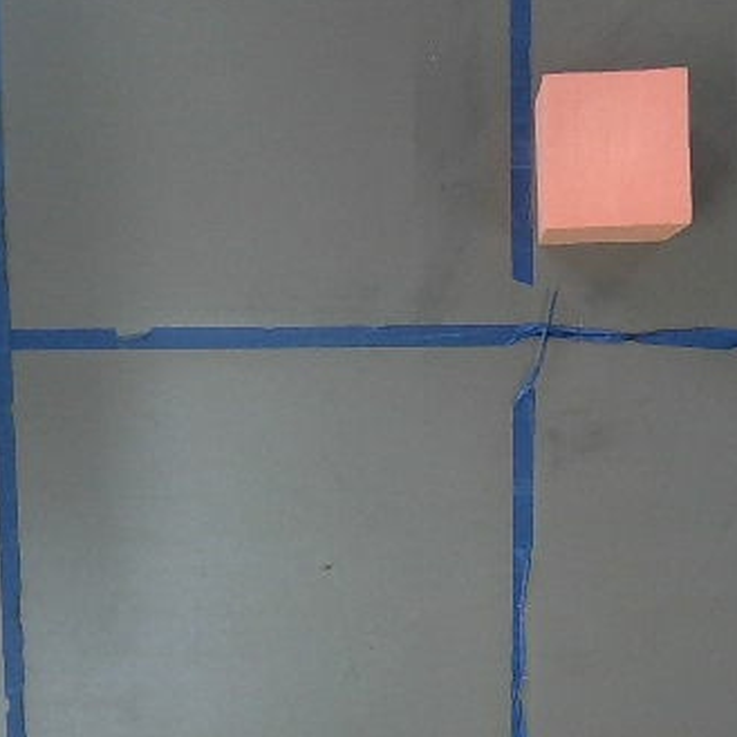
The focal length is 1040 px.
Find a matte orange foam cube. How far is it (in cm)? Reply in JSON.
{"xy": [614, 128], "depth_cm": 41.5}
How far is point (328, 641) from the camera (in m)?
0.496
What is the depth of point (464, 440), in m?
0.487
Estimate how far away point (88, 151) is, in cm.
47.5
